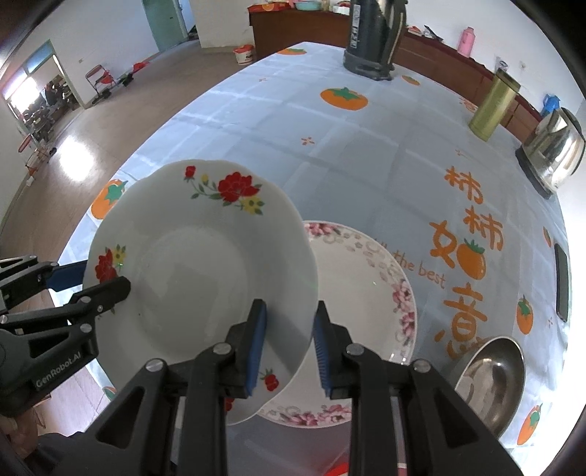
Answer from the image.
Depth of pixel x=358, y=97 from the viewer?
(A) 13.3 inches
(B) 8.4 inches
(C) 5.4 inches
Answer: A
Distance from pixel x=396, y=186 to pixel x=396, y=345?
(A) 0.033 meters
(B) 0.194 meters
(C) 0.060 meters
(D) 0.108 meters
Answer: B
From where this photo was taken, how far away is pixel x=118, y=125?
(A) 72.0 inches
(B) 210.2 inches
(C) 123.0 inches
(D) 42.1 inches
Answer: A
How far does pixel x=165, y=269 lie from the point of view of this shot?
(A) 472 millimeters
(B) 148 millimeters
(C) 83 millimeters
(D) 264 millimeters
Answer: B
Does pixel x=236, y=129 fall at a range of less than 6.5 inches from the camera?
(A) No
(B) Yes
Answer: A
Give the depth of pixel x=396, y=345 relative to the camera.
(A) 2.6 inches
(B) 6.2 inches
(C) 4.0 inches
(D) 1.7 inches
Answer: B
